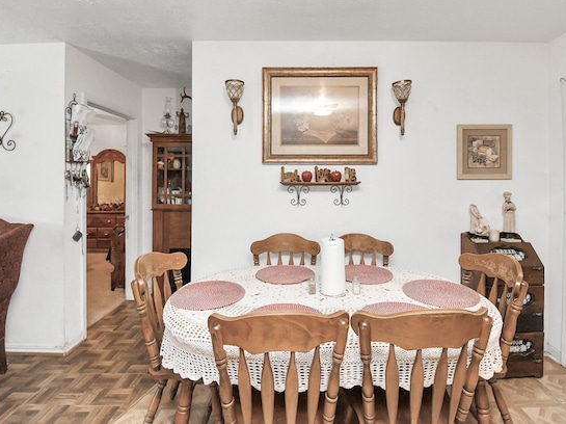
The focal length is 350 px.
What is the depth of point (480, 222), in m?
2.660
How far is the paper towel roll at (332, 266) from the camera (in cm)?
173.3
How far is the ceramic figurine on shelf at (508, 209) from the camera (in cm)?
269.3
